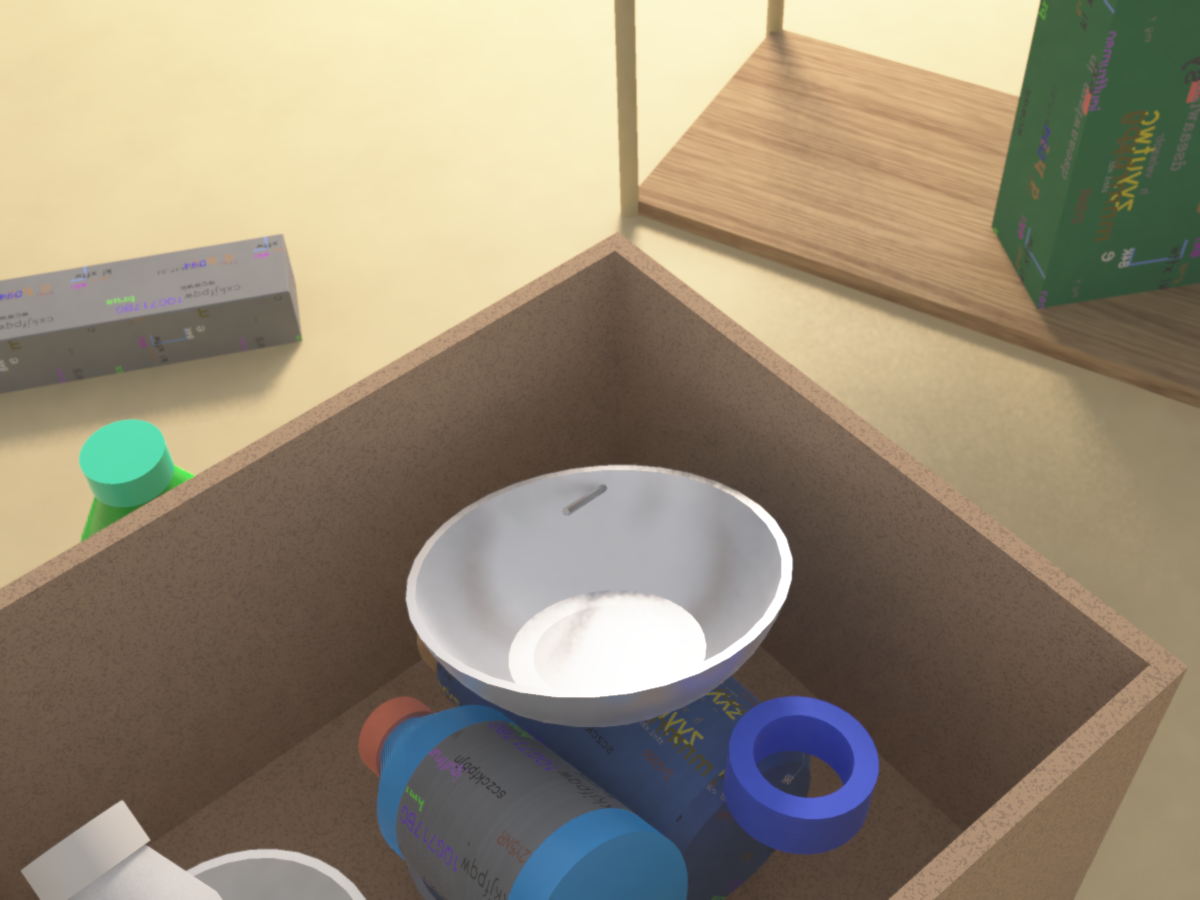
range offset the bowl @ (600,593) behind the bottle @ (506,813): 3in.
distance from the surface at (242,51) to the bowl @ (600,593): 22in.
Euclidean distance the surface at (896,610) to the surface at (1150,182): 12in.
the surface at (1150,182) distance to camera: 28in.
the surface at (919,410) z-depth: 29in.
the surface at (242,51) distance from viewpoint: 38in.
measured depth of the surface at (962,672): 20in.
